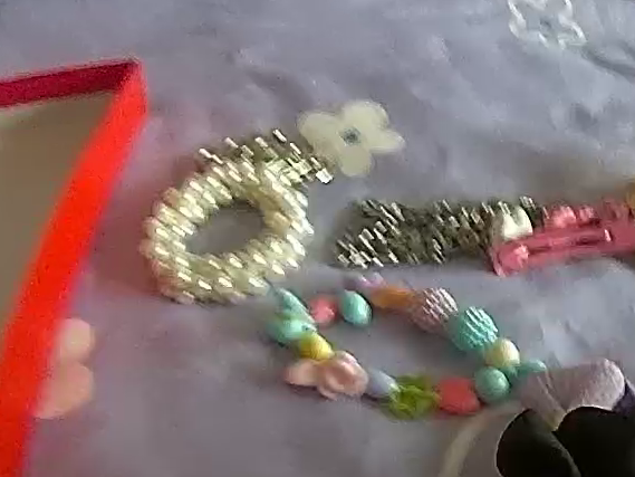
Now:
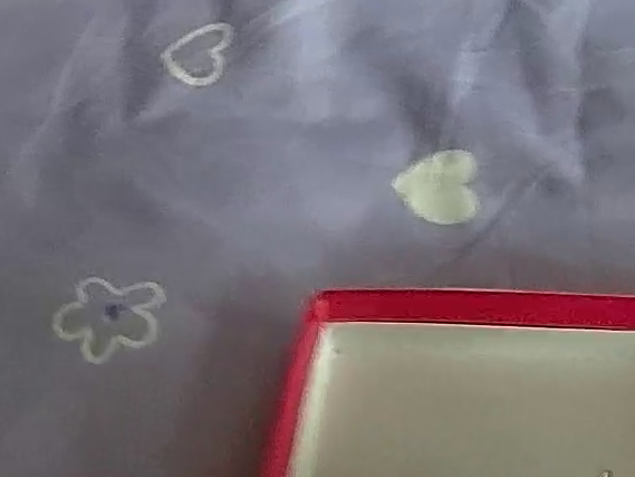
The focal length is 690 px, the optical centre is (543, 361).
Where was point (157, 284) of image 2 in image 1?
out of view
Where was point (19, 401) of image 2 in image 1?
out of view
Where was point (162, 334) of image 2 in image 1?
out of view
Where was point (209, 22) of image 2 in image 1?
out of view
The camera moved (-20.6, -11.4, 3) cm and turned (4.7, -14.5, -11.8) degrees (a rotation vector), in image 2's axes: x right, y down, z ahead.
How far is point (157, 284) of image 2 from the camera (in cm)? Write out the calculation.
Same point in image 1: out of view, so can't triangulate
Depth by eye ≈ 22.1 cm
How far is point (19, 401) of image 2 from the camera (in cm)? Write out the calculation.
Same point in image 1: out of view, so can't triangulate
Depth by eye ≈ 18.1 cm
